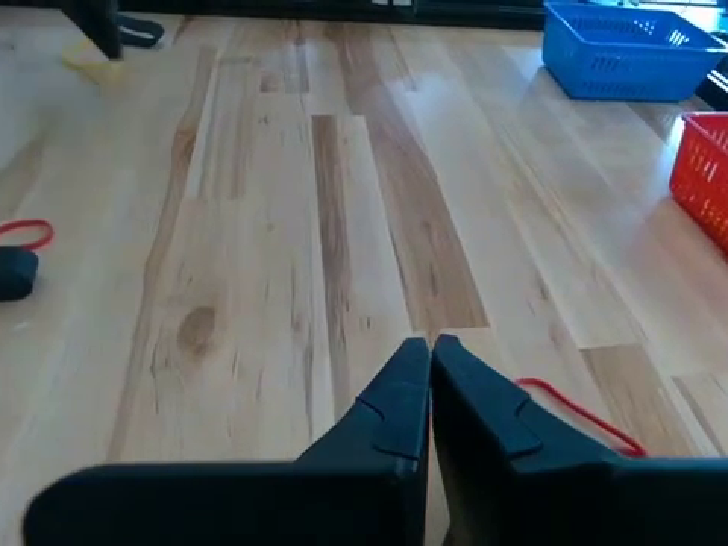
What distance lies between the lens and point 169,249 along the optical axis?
29.1 cm

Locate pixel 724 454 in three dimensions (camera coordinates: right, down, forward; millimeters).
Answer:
(168, 85, 220)

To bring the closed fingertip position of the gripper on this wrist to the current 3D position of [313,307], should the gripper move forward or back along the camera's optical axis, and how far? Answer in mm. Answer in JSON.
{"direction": "forward", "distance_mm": 159}

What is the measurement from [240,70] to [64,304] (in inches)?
11.52

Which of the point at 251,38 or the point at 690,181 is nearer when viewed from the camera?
the point at 690,181

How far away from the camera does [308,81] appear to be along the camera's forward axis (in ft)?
1.50

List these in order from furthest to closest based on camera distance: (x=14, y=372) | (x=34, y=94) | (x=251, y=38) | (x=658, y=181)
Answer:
(x=251, y=38) → (x=34, y=94) → (x=658, y=181) → (x=14, y=372)

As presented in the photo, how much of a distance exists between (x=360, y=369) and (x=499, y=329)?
0.263 ft

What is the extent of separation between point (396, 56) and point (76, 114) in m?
0.30

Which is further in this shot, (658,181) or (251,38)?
(251,38)

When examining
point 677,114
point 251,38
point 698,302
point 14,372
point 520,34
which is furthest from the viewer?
point 520,34

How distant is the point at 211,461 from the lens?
0.21 m

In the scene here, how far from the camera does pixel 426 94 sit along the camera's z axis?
0.46 m

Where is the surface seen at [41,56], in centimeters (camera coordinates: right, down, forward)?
(-28.9, -19.4, 45.4)

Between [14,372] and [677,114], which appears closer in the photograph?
[14,372]

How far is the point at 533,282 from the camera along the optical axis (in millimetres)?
291

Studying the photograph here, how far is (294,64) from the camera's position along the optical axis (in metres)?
0.48

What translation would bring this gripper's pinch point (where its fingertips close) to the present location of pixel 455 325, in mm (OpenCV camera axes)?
(34, 10, 156)

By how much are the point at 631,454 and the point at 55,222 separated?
337mm

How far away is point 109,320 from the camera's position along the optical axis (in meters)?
0.25

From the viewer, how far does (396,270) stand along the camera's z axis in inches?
11.46

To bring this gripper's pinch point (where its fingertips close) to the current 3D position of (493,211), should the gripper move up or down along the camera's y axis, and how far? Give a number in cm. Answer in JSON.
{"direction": "up", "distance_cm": 6.1}

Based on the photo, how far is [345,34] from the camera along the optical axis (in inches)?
21.48

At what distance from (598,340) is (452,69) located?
13.54 inches

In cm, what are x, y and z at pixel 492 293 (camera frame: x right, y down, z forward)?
(7.5, 1.2, 28.3)

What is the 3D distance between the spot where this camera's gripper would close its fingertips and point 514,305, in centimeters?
18.3

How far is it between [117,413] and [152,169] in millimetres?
187
